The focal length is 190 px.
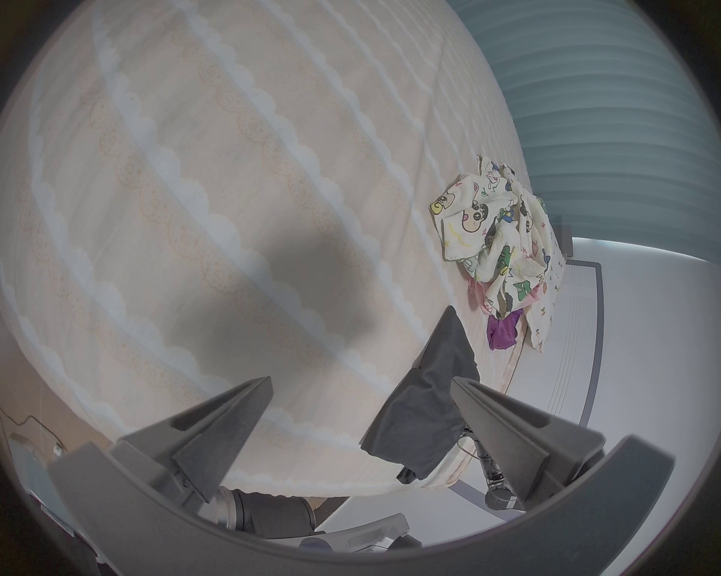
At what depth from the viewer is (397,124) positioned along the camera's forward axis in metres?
0.165

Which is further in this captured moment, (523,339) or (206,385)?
(523,339)

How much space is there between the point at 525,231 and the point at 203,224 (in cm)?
40.8

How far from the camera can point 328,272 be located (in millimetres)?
144

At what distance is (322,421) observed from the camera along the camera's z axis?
15.8 cm

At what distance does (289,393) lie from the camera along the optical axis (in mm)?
136

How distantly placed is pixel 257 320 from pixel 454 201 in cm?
24.1

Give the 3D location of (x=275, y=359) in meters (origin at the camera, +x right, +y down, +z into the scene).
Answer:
(-0.060, 0.051, 0.127)

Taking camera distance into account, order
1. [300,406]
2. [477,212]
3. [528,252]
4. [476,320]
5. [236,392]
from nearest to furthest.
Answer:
[236,392]
[300,406]
[477,212]
[528,252]
[476,320]

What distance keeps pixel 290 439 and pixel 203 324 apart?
0.125 m

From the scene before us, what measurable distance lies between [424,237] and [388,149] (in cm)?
10.0

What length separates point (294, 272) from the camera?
0.129 meters

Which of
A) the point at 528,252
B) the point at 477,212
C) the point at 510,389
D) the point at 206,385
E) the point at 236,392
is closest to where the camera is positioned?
the point at 236,392

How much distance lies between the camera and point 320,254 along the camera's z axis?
5.46 inches

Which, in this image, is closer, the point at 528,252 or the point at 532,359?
the point at 528,252

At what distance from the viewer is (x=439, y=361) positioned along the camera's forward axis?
0.758ft

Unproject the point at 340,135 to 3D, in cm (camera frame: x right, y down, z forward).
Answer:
(-1.6, -12.4, 13.3)

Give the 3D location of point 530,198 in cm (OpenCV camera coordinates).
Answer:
(29.4, -15.5, 24.8)

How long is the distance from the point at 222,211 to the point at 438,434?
0.420 metres

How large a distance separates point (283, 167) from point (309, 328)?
116mm

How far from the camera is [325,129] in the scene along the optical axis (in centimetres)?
12.4

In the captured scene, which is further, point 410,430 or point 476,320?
point 476,320

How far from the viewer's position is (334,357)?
0.158 metres
